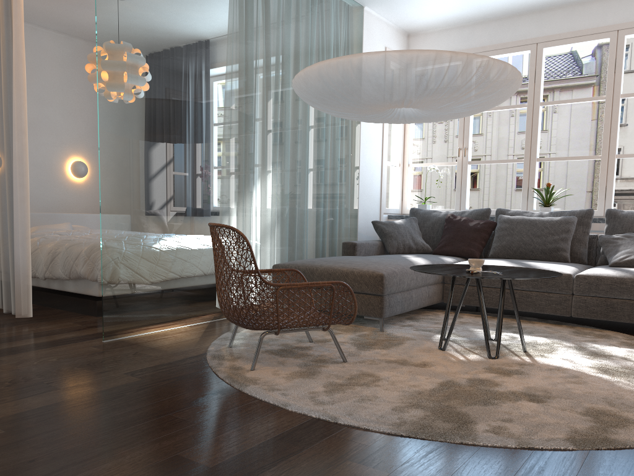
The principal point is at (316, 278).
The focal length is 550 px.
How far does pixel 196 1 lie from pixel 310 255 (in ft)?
7.16

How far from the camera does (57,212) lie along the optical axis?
6346mm

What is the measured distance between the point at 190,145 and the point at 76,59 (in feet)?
12.3

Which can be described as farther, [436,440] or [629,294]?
[629,294]

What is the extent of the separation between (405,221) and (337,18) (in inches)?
76.5

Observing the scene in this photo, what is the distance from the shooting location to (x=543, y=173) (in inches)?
2252

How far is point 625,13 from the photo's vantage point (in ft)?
15.9

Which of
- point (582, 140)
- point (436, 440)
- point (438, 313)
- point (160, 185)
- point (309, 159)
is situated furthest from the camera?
point (582, 140)

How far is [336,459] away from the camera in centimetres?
172

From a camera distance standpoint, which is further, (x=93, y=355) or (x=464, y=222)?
(x=464, y=222)

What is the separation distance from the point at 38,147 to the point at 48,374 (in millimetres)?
4427

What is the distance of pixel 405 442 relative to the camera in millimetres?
1857

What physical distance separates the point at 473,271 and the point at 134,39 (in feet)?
7.86

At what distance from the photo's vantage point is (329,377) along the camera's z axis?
2.58 metres

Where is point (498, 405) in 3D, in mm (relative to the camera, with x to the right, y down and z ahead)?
(737, 514, 2228)

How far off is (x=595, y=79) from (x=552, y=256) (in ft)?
191

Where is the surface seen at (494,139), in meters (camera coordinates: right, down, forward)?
(19.56, -15.37, 60.39)

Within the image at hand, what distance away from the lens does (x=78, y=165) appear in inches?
252

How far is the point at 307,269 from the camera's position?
3.96 m

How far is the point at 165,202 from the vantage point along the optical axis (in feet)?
11.6

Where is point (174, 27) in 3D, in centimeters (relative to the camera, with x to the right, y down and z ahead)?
(-91, -160, 348)

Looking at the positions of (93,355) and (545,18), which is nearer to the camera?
(93,355)

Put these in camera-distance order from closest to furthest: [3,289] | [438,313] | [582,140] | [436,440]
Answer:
[436,440] → [3,289] → [438,313] → [582,140]
